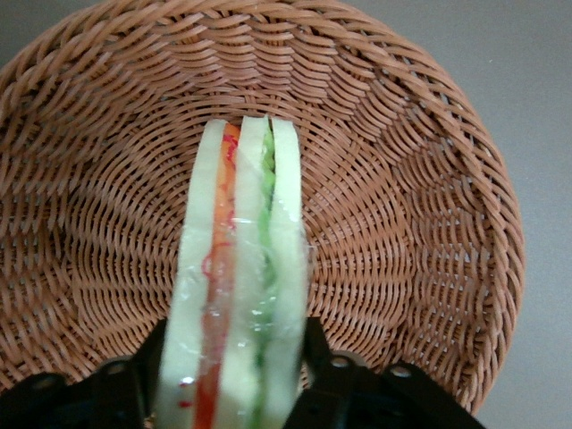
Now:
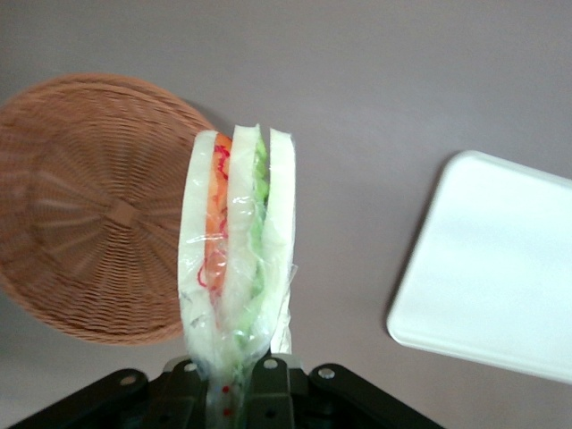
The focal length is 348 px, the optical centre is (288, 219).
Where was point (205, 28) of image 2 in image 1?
[520, 21]
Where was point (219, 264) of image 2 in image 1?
moved
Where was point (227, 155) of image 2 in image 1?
moved
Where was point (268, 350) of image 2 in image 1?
on the gripper
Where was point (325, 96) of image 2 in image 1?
out of view
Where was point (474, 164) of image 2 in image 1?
out of view
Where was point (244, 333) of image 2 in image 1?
moved
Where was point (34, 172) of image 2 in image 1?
[112, 139]
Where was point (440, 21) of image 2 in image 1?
out of view
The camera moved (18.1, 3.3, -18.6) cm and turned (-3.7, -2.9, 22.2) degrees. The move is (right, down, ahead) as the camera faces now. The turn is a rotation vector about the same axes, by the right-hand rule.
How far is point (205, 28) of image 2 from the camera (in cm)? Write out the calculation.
Match in image 1: (520, 21)
Lens distortion: small
Without the rotation = (520, 21) rotated by (3.7, 2.9, -22.2) degrees = (453, -100)
Shift in x = 453 - 205 = 248 px
Pixels from centre = 453 - 288 = 165 px
Depth = (focal length · move right - pixels from centre · move ahead) / shift = (348 · 18.1 - 165 · (-18.6)) / 248 = (6298.8 - (-3069)) / 248 = 9367.8 / 248 = 37.8 cm
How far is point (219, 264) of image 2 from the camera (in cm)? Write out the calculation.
Match in image 1: it moved, so can't triangulate
Estimated depth ≈ 12.3 cm
